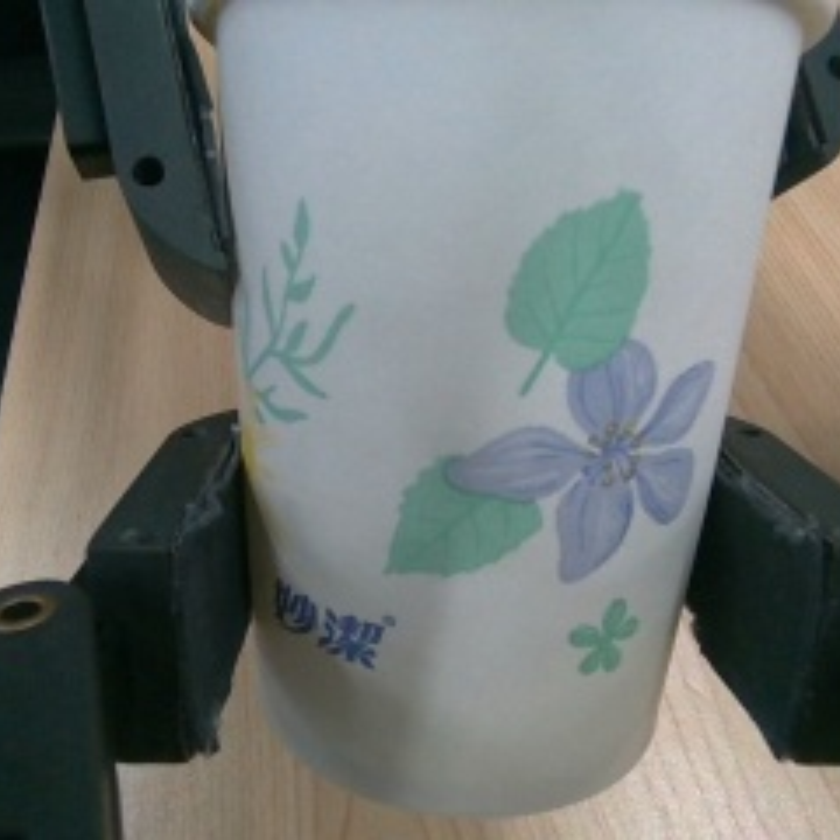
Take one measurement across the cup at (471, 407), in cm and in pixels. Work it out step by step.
Actual span ≈ 4.8 cm
Edges: (243, 407), (726, 407)
Span in pixels = 726 − 243 = 483 px
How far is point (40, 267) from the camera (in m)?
0.278
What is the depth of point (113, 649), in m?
0.069
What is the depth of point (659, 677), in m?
0.088
